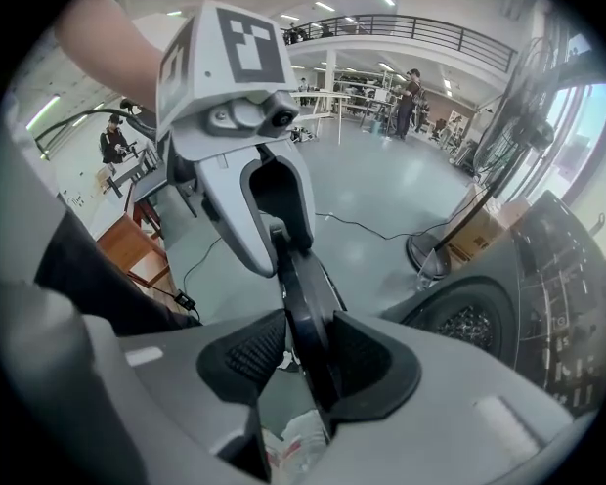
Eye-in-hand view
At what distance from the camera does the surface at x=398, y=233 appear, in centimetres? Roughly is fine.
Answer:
101 centimetres
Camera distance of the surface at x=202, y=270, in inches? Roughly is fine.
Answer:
33 inches
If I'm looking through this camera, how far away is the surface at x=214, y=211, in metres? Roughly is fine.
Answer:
0.09 metres
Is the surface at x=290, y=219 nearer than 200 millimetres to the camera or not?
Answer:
yes
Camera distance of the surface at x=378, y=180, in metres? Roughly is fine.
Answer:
1.45 metres
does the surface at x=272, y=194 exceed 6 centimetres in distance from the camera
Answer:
yes
